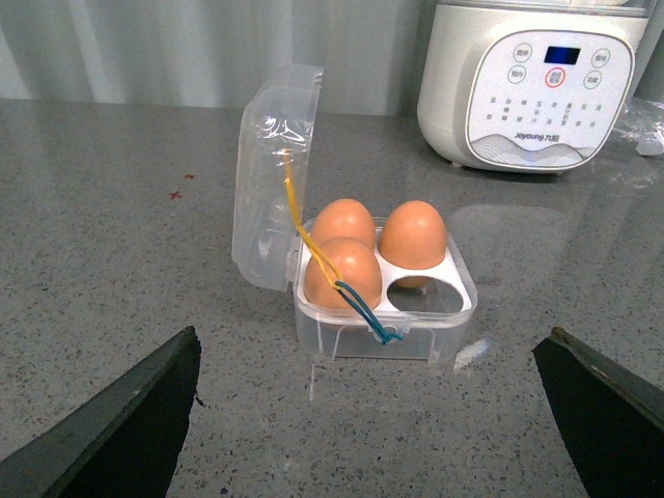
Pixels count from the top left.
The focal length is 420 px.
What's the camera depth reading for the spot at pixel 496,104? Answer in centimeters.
41.5 centimeters
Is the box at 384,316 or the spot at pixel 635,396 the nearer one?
the spot at pixel 635,396
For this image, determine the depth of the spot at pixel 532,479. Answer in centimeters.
17.9 centimeters
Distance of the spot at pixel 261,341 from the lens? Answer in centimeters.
24.0 centimeters
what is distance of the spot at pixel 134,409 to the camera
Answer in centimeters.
7.1 centimeters
